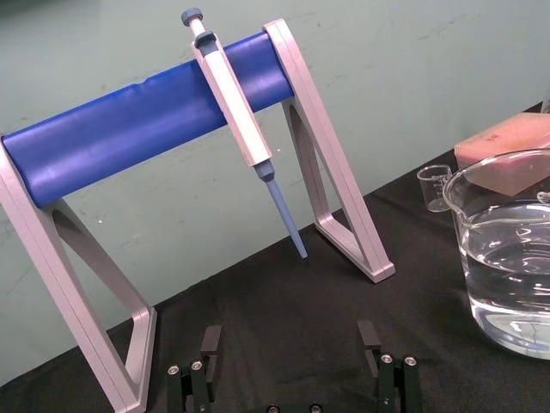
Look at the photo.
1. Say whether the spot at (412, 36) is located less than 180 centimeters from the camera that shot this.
Yep
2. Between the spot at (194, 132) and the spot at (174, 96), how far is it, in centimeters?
3.8
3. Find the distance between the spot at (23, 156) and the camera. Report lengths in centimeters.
30.9
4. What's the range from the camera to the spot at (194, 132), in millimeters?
339
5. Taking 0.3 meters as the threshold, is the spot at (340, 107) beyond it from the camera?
Yep
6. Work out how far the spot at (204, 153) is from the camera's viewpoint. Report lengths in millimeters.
734
